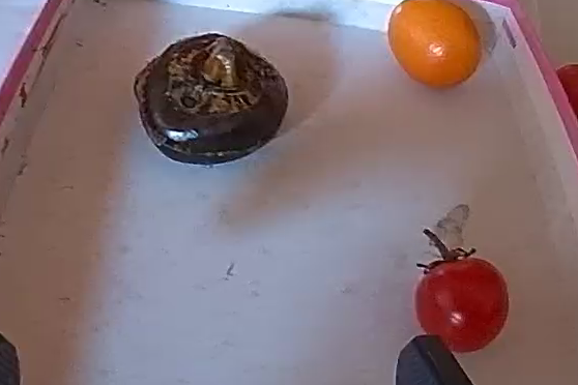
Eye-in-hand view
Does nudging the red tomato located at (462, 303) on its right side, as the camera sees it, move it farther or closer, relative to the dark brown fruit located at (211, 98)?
closer
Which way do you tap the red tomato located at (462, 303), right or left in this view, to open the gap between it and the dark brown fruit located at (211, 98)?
right
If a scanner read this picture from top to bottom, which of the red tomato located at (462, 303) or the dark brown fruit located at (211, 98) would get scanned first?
the dark brown fruit
